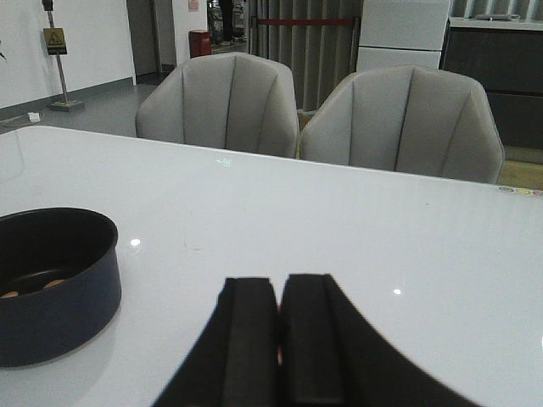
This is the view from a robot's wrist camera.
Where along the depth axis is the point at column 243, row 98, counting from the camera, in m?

1.211 m or so.

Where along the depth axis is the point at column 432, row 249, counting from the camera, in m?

0.587 m or so.

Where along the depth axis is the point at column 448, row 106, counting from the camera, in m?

1.028 m or so.

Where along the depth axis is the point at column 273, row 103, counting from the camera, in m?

1.141 m or so.

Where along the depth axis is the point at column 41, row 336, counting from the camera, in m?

0.376 m or so.

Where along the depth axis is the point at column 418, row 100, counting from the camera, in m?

1.075 m or so.

